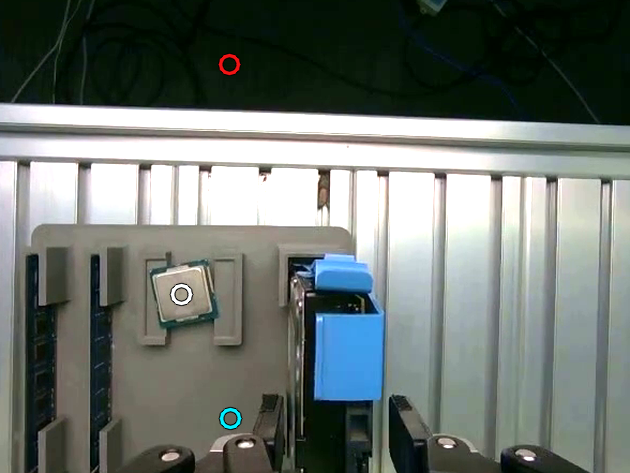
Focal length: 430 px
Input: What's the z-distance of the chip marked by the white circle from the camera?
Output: 26.2 cm.
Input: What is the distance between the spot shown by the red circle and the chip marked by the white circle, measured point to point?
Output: 97.9 cm.
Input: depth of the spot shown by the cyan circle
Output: 27.4 cm.
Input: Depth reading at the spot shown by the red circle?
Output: 110.4 cm.
